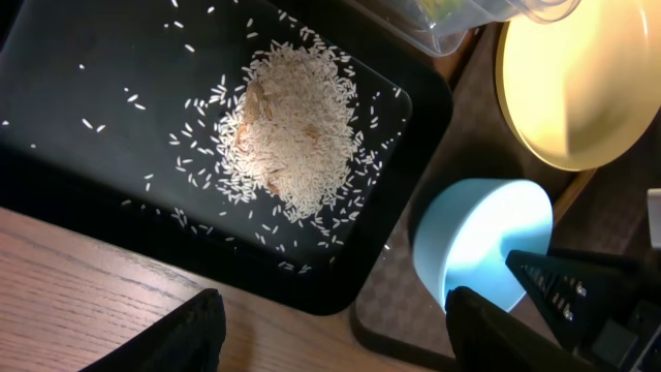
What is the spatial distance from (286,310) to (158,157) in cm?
15.4

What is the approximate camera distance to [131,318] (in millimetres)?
244

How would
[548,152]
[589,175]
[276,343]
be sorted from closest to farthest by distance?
1. [276,343]
2. [548,152]
3. [589,175]

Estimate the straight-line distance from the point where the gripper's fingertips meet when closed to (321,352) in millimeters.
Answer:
228

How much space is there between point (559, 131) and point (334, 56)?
0.725 ft

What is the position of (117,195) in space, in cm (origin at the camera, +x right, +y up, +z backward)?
(-14.4, -0.6, -22.3)

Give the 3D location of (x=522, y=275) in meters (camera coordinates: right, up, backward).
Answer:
(0.153, -0.072, -0.269)

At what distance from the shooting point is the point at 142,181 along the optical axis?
22.5 cm

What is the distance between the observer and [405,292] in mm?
299

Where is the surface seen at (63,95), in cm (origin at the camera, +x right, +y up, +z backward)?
(-16.6, 5.6, -20.4)

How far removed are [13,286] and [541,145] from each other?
1.383 feet

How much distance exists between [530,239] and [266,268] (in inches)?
8.58

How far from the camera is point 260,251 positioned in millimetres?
256

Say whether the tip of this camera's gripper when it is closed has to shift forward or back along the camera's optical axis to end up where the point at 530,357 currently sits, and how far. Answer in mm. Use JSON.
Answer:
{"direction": "back", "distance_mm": 36}

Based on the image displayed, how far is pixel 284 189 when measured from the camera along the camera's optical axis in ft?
0.825

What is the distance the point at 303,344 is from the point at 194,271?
0.128m

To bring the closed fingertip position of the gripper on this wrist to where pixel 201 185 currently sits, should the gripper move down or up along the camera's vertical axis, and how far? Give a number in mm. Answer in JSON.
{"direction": "up", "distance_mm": 35}

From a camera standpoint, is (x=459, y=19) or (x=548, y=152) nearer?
(x=459, y=19)

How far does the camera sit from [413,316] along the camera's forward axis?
12.06 inches

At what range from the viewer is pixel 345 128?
0.255 metres

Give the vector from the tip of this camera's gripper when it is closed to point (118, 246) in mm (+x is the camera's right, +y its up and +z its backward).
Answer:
(-124, -1, -98)

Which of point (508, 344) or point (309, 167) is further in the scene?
point (309, 167)

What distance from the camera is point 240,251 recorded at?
0.826 ft

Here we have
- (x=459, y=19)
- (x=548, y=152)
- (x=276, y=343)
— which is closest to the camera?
(x=459, y=19)

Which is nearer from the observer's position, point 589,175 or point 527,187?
point 527,187

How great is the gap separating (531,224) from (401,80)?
159mm

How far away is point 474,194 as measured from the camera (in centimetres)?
25.1
